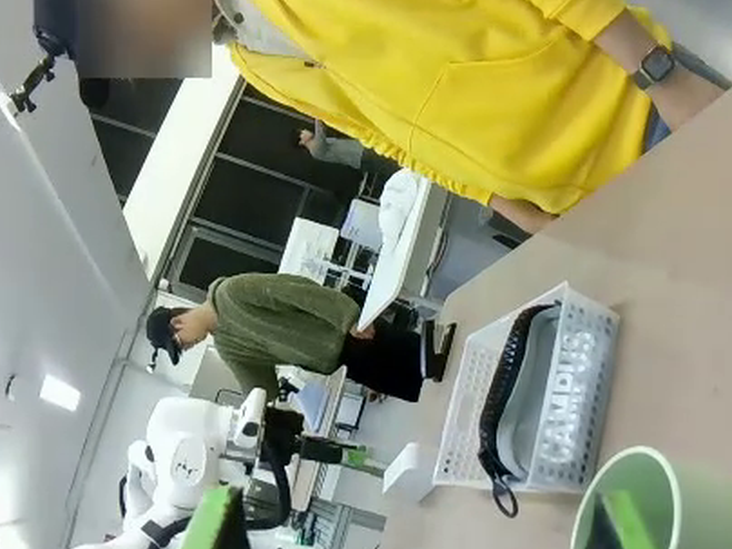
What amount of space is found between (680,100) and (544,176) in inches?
8.70

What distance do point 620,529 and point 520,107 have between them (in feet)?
2.49

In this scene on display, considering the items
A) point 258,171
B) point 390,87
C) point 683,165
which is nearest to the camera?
point 683,165

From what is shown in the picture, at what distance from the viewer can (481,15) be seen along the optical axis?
2.505ft

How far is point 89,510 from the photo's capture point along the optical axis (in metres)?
5.76

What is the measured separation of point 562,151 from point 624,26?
196 mm

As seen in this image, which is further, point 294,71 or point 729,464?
point 294,71

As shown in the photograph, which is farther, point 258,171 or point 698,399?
point 258,171

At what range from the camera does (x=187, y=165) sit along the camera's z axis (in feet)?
17.16

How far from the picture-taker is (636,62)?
70.5 cm

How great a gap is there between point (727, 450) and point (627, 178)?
0.42 metres

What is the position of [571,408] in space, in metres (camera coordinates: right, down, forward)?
(0.194, 0.125, 0.592)

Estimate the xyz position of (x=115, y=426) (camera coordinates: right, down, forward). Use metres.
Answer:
(-2.361, 1.411, 5.788)

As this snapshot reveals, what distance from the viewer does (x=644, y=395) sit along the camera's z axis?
2.110 ft

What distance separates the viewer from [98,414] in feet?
19.07

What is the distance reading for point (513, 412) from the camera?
26.88 inches

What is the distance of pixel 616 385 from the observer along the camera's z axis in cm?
68.5

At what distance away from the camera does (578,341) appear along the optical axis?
61.2cm

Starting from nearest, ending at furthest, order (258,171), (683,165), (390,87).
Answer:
(683,165) < (390,87) < (258,171)

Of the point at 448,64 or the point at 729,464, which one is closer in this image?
the point at 729,464

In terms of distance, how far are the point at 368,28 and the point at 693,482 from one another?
670mm

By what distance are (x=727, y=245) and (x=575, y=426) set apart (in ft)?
0.73

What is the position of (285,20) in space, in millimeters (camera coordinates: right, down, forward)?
(-103, -326, 803)
